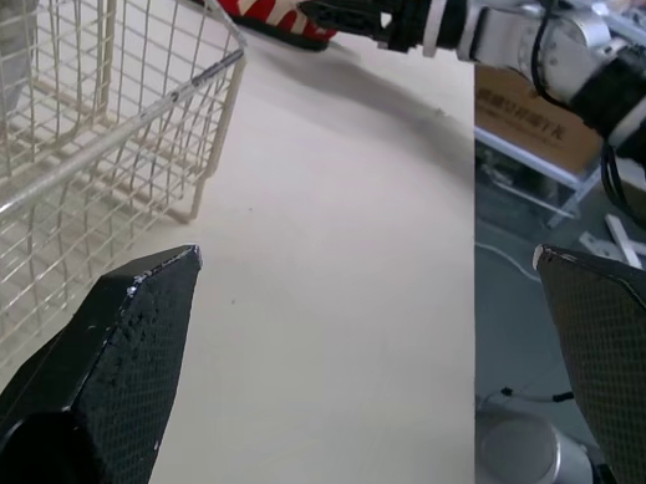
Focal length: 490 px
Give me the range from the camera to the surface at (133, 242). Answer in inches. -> 9.4
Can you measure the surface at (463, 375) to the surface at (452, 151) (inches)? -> 8.6
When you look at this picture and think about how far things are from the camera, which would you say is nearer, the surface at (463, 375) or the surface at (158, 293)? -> surface at (158, 293)
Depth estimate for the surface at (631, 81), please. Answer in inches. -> 13.1
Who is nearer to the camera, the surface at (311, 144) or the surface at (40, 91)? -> surface at (40, 91)
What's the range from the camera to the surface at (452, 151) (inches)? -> 16.5
